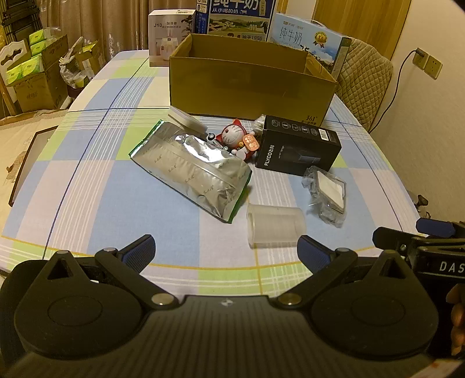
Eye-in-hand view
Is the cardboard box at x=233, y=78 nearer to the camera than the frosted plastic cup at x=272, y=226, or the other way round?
The frosted plastic cup
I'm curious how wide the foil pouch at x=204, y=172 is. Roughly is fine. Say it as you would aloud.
Eight centimetres
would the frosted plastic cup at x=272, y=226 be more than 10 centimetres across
No
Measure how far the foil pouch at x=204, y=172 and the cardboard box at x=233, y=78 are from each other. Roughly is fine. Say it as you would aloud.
Twenty centimetres
